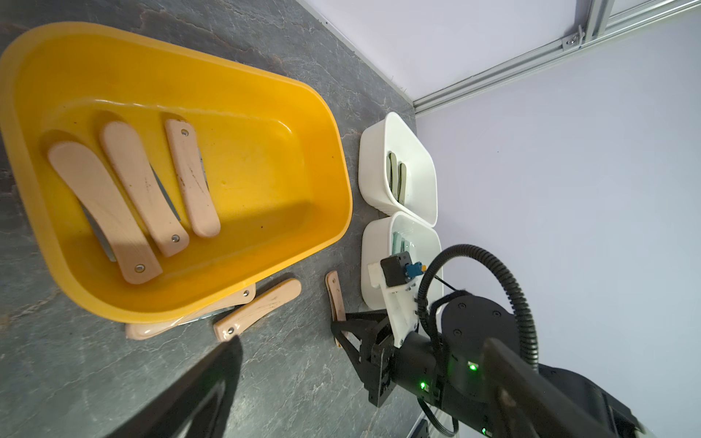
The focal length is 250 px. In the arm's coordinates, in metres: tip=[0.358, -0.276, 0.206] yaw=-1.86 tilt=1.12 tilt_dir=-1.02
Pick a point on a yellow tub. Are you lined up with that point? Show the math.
Yellow tub: pixel (81, 73)
Where the gripper would land if it went straight down: (173, 322)
Error right in the image ~ -0.083 m
Error up in the image ~ 0.144 m
Image right, in the arm's axes = (cos(yaw), sin(yaw)) = (cos(-1.86), sin(-1.86)) = (-0.285, -0.958)
Image up, in the arm's axes = (-sin(yaw), cos(yaw)) = (0.958, -0.285)
Move = error right * image right + error up * image up = -0.083 * (-0.285, -0.958) + 0.144 * (0.958, -0.285) = (0.162, 0.038) m
New position = tip + move = (0.358, -0.276) + (0.162, 0.038) = (0.520, -0.238) m
Distance to move = sqrt(0.162**2 + 0.038**2) = 0.166 m
Lined up (within 0.02 m)? 0.166 >= 0.02, so no
